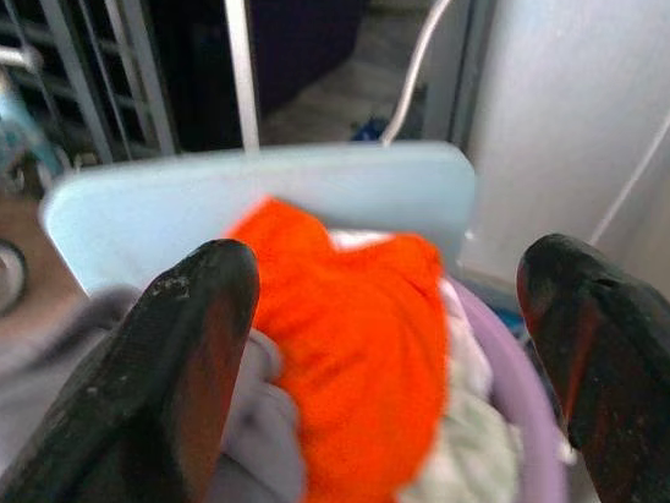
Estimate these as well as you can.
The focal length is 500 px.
**depth from camera for the lilac basket at (517, 433)
(Unit: cm) Tell me briefly.**
Maybe 29.3 centimeters.

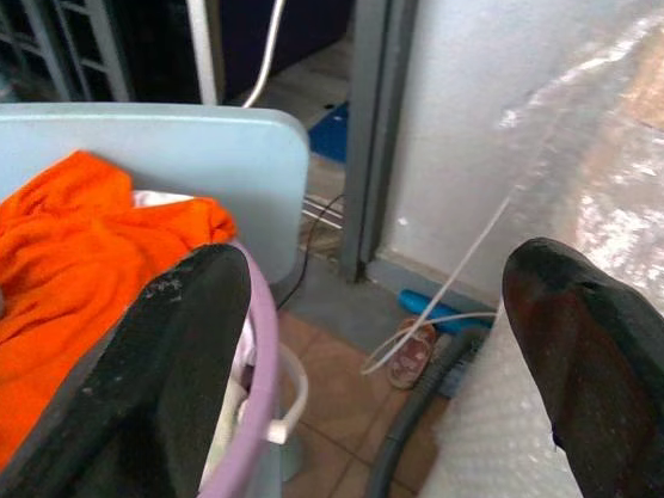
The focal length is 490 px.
**depth from camera for point (217, 61)
(Unit: cm) Tell me briefly.**
Maybe 109.2 centimeters.

